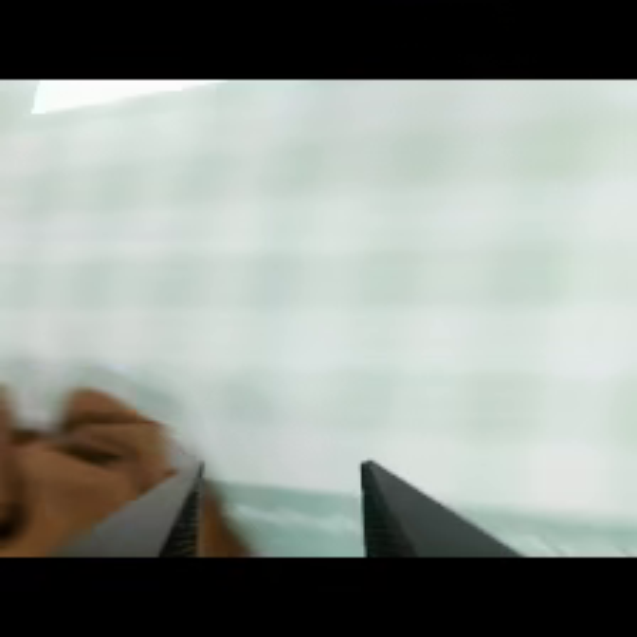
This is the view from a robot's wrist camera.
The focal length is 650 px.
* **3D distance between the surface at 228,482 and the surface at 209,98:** 280 millimeters
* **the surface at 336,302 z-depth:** 410 millimeters
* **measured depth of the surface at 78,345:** 503 millimeters
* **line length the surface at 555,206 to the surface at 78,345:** 347 millimeters
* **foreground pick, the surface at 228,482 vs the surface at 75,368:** The surface at 228,482
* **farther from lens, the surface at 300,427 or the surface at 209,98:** The surface at 209,98
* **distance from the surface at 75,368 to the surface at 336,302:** 218 millimeters
